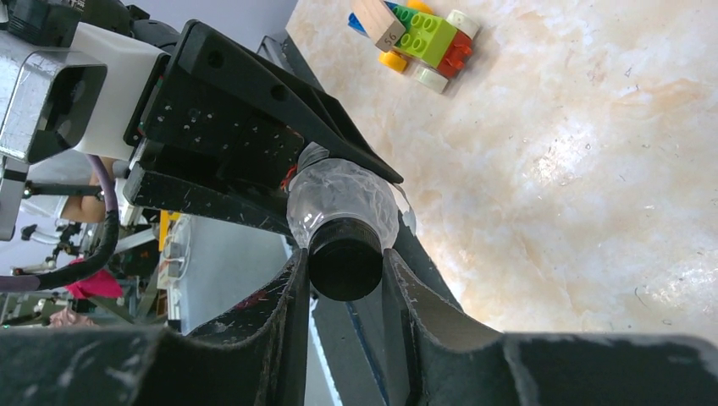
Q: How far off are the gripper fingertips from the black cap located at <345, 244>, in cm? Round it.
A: 2 cm.
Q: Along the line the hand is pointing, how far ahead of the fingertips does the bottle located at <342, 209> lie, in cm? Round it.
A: 2 cm.
